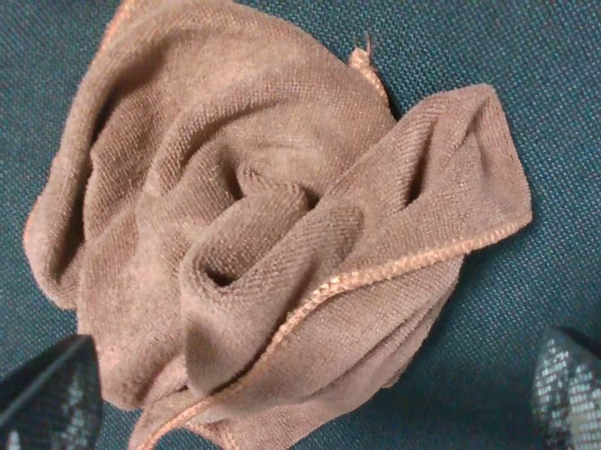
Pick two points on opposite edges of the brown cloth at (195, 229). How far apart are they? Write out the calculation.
Actual size ≈ 14.1 cm
Edge pixels: (48, 181), (440, 310)
Size in the image = √((440 − 48)² + (310 − 181)²) = 413 px
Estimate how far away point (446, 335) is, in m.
0.227
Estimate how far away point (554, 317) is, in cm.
22.5
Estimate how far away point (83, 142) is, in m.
0.192
